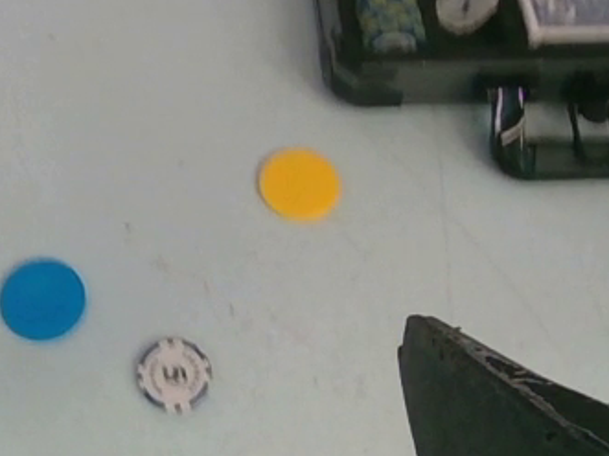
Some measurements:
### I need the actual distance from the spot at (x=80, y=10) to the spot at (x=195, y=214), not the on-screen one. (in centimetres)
It comes to 18.2 cm.

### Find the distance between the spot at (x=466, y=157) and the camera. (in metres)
0.535 m.

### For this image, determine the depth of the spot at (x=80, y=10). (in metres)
It's about 0.543 m away.

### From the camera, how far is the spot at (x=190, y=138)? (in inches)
Around 20.0 in.

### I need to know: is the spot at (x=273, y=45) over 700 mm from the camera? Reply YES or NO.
NO

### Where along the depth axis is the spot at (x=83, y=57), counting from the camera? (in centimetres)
Depth: 52.5 cm.

